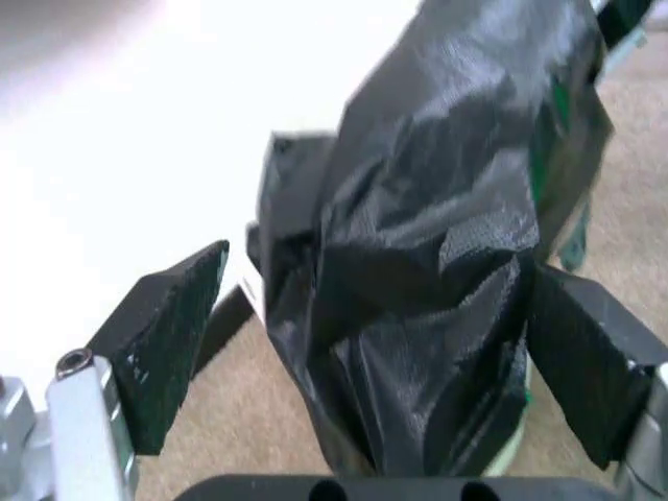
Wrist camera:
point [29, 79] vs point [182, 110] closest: point [29, 79]
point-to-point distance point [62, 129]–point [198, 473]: 34 centimeters
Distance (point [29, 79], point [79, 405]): 42 centimeters
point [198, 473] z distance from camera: 42 centimeters
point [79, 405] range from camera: 6 centimeters
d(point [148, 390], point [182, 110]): 43 centimeters
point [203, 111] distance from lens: 46 centimeters
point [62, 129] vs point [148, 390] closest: point [148, 390]
